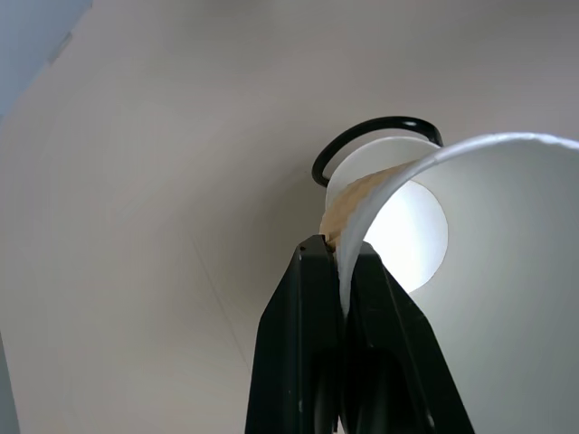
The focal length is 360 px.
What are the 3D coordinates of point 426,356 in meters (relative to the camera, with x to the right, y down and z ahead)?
(0.023, 0.023, 0.059)

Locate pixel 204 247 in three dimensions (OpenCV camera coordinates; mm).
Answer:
(-84, 28, 352)

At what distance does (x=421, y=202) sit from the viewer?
162 millimetres

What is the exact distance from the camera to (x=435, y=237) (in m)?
0.162

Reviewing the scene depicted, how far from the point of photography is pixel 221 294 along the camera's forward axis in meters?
0.337

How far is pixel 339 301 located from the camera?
0.066 meters

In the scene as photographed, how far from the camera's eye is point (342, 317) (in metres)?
0.065

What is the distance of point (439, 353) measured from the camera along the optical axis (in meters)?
0.060

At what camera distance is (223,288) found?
337 millimetres

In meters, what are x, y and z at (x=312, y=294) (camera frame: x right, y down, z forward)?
(0.004, 0.014, 0.065)

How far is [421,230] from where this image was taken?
0.164m

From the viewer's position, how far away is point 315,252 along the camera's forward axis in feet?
0.246
